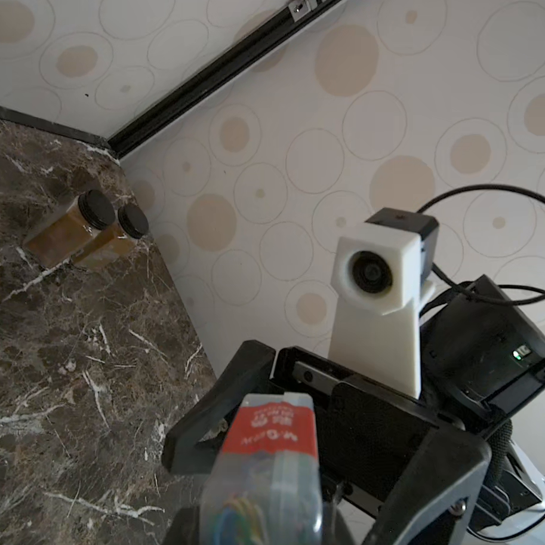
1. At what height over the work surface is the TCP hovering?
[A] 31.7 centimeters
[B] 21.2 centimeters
A
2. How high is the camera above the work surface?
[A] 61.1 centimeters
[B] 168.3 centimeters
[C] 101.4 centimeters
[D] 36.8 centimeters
D
